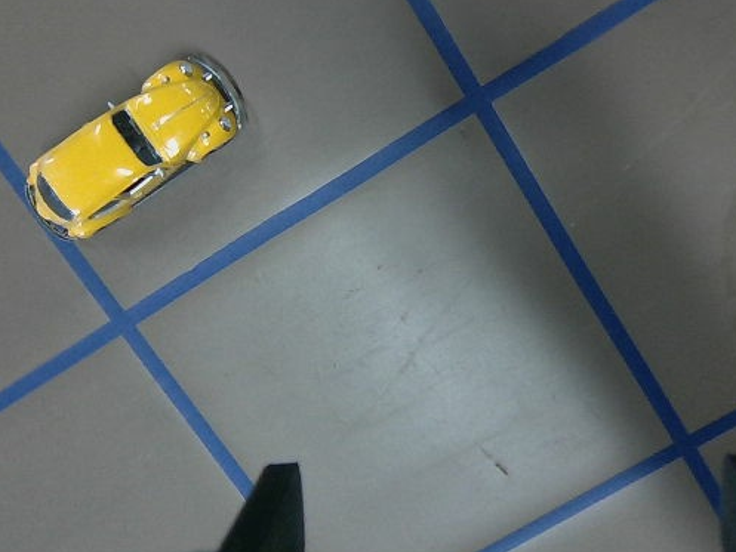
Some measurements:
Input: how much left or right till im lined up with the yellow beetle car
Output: Left by 19.4 cm
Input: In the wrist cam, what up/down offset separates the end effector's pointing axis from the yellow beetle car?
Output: Up by 6.3 cm
